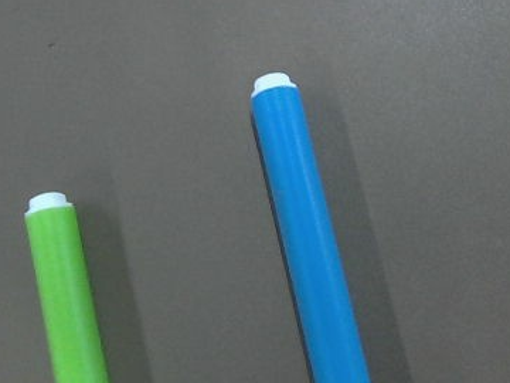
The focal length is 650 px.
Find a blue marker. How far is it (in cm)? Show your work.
Position in the image: (306, 233)
Opposite edges: (288, 265), (337, 253)
Apparent size = sqrt((337 - 288)**2 + (265 - 253)**2) = 50 px
True size ~ 1.5 cm
Distance from the camera = focal length * true size / apparent size = 650 * 1.5 / 50 = 19.5 cm
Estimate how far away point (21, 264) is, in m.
0.220
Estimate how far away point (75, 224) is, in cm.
21.3
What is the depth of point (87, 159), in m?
0.226
